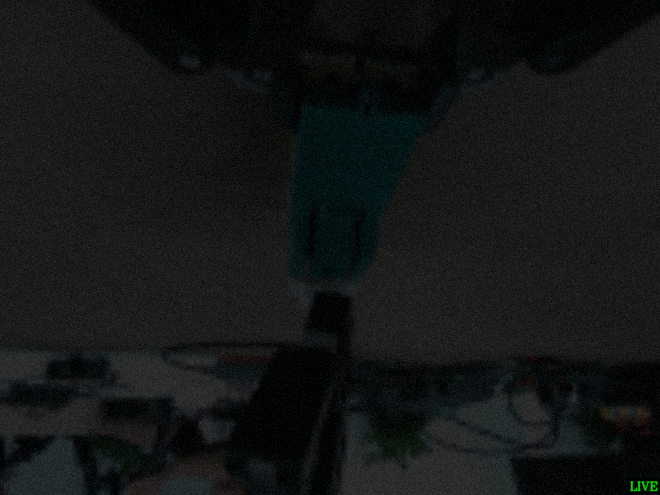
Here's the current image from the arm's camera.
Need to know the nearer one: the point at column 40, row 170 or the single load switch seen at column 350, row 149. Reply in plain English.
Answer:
The single load switch seen at column 350, row 149 is closer to the camera.
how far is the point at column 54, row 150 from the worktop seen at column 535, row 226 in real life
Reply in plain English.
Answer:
About 0.279m.
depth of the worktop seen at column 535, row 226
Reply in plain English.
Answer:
That's 0.261m.
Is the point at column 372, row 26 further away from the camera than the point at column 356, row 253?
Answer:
no
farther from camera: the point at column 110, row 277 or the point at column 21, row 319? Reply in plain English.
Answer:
Farther: the point at column 21, row 319
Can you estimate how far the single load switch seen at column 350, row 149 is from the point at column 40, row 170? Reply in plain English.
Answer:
Just about 0.164m.
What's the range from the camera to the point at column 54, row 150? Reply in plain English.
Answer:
The depth is 0.188m.
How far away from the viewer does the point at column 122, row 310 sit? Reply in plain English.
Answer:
Approximately 0.403m.
